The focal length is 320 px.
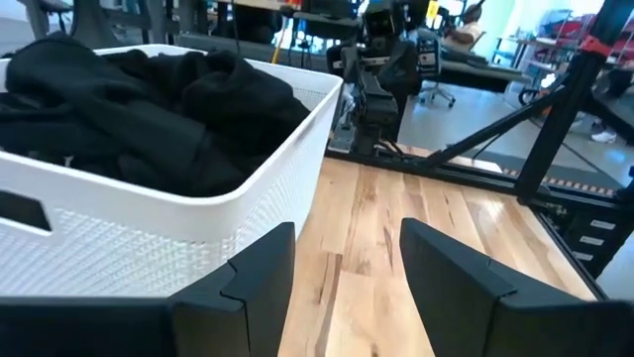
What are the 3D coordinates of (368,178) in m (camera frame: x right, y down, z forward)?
(0.103, -0.005, 0.678)

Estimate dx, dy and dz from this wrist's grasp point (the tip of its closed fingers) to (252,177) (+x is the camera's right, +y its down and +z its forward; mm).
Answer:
(-49, -22, 77)

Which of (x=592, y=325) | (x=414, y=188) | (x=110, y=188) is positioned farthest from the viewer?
(x=414, y=188)

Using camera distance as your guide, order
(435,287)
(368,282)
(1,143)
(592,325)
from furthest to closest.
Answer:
(368,282) > (1,143) > (435,287) > (592,325)

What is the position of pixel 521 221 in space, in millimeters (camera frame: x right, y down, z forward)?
(393, 78, 619)

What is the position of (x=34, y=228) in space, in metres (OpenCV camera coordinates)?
(-0.178, 0.029, 0.197)

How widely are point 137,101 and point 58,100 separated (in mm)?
51

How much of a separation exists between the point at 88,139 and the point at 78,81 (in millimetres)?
47

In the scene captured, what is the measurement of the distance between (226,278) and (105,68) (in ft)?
0.980

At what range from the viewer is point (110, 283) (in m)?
0.205

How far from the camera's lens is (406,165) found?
0.732 m

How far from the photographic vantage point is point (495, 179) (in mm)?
767

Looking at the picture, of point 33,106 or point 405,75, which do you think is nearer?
point 33,106

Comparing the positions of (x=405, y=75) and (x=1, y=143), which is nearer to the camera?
(x=1, y=143)

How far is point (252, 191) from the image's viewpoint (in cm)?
18.5

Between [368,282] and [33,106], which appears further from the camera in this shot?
[368,282]

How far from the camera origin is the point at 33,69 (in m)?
0.239

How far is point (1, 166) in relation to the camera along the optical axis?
0.560ft

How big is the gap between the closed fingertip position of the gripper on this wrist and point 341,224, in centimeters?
41.8

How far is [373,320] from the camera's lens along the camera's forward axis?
372 millimetres

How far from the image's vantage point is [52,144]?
0.232 m

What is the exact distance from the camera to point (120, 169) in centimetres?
23.7

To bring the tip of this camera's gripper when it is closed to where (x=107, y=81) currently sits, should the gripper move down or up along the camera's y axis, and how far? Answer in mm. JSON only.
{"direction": "up", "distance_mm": 98}

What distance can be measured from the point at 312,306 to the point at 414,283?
0.306 metres

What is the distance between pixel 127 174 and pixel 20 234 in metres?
0.070

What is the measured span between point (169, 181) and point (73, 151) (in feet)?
0.232

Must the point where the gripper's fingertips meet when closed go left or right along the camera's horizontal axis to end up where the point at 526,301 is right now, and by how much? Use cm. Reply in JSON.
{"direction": "right", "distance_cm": 2.7}
